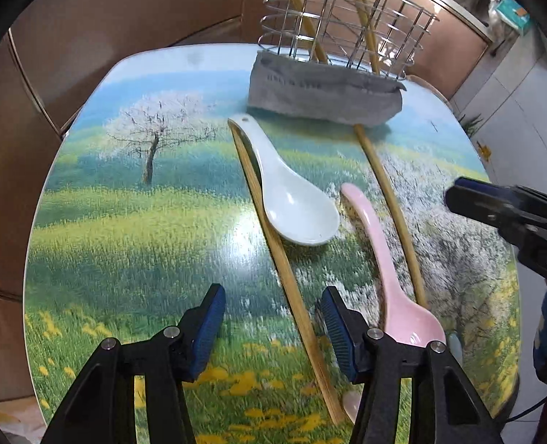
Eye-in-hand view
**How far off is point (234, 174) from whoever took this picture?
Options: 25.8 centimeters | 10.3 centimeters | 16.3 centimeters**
16.3 centimeters

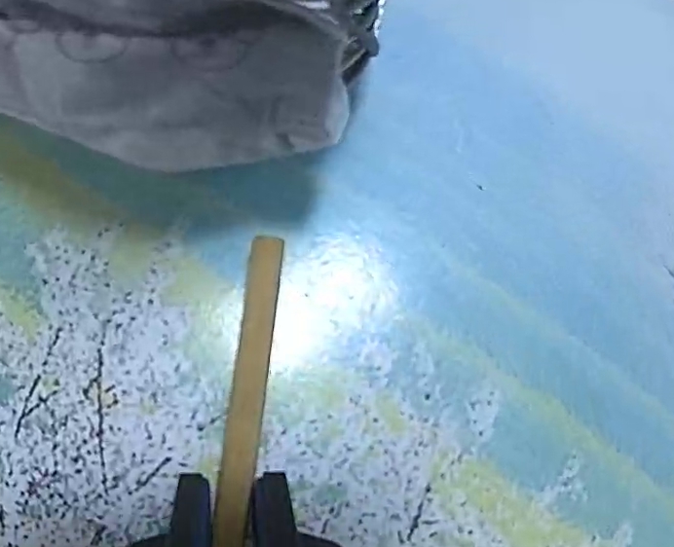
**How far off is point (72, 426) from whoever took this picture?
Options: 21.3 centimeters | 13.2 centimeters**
13.2 centimeters

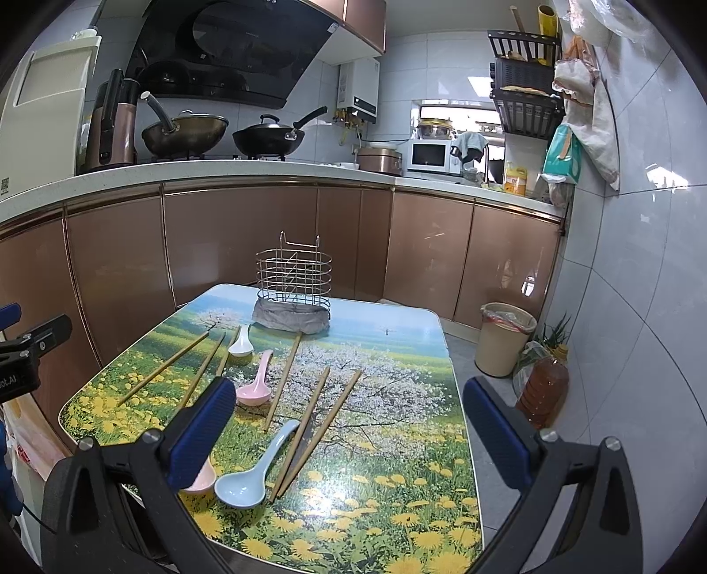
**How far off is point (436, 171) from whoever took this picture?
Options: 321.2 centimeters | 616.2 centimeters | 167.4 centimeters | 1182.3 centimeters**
167.4 centimeters

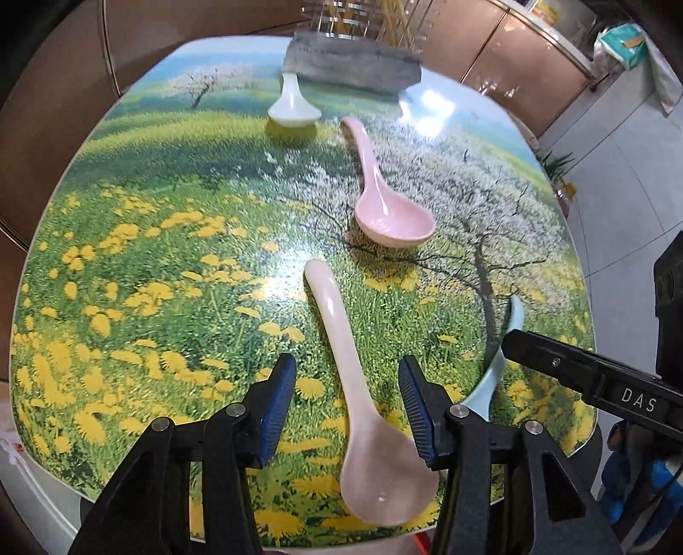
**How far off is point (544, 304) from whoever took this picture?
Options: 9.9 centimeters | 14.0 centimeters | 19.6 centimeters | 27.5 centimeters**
19.6 centimeters

